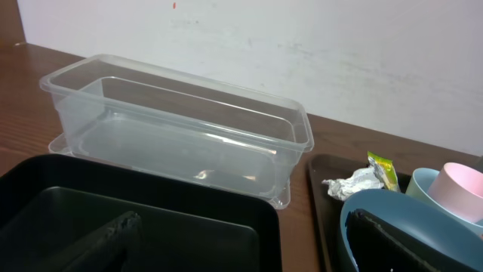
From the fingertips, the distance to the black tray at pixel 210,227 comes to 0.202 m.
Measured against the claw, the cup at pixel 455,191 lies right.
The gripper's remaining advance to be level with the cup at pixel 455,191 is 0.188 m.
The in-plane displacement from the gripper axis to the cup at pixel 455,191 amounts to 0.283 m right and 0.136 m down.
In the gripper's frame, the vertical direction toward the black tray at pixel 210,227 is down.
